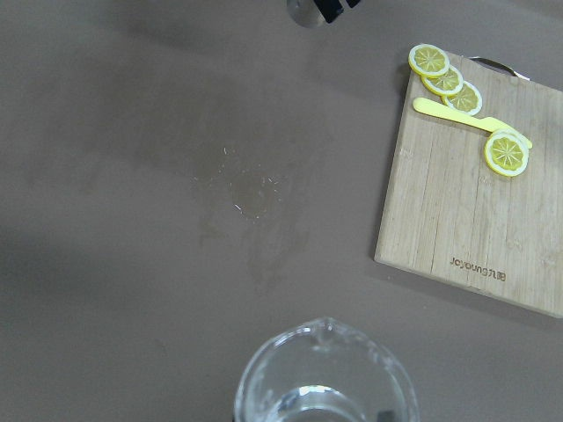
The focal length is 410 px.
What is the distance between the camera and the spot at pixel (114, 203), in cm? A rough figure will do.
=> ~45 centimetres
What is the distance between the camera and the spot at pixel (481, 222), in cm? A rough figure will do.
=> ~50 centimetres
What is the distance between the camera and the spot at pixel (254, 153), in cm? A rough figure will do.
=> ~50 centimetres
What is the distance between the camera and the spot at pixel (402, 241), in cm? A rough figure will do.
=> ~47 centimetres
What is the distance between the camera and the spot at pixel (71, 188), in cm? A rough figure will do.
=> ~45 centimetres
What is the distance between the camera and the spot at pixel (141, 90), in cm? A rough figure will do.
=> ~50 centimetres
